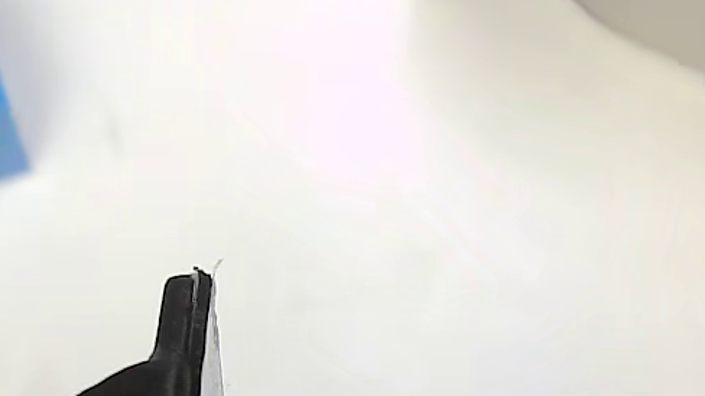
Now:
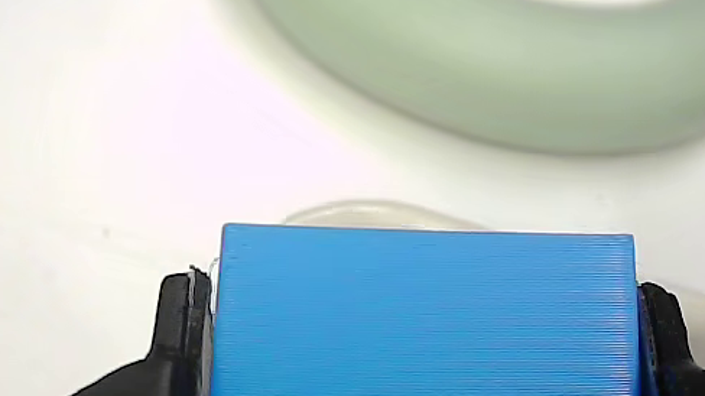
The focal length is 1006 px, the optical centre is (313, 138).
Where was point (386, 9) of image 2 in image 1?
out of view
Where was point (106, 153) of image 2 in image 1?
out of view
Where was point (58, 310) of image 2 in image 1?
out of view
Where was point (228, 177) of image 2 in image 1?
out of view
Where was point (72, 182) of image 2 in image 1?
out of view
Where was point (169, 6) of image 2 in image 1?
out of view
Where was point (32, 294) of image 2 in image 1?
out of view
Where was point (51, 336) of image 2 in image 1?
out of view
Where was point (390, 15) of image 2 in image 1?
out of view
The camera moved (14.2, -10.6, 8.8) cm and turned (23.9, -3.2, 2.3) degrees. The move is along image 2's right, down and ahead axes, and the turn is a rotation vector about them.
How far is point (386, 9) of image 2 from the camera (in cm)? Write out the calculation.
In image 1: out of view, so can't triangulate
Depth ≈ 40.9 cm
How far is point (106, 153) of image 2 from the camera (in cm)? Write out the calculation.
In image 1: out of view, so can't triangulate
Depth ≈ 41.7 cm
